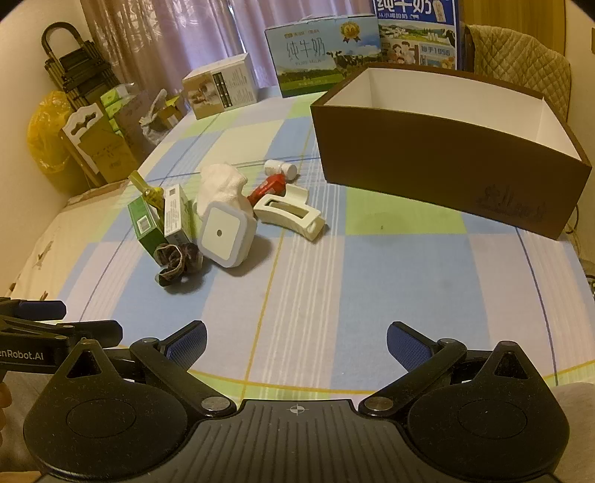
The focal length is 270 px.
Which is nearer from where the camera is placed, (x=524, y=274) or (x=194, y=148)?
(x=524, y=274)

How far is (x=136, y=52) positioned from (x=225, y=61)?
1370 mm

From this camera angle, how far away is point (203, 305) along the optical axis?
11.84 inches

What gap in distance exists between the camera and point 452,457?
1.44 inches

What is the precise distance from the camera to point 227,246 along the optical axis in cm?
30.3

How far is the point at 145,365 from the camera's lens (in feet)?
0.232

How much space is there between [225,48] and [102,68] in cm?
98.8

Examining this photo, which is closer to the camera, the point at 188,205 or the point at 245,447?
the point at 245,447

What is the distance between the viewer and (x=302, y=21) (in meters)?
0.504

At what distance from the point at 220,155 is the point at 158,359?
1.700 ft

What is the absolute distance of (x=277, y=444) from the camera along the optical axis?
0.149 ft

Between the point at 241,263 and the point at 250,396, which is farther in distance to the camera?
the point at 241,263

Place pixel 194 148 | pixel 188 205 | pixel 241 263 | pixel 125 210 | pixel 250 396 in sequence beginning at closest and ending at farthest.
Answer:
pixel 250 396
pixel 241 263
pixel 188 205
pixel 125 210
pixel 194 148

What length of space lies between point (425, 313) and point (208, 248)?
247mm

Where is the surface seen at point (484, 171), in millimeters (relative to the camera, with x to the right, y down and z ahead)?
(206, -95, 245)

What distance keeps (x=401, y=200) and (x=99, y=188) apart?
5.055 ft

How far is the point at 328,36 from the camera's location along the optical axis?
0.512 meters

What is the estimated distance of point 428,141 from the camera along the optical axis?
26.0 cm

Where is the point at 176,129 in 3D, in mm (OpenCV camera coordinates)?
(-350, -374, 697)

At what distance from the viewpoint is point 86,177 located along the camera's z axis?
1.200 metres

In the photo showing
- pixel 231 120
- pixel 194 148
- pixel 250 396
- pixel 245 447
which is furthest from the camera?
pixel 231 120

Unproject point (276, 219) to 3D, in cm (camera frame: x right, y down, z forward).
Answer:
(-2.4, -4.7, 33.8)

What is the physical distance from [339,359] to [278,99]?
2.189 feet
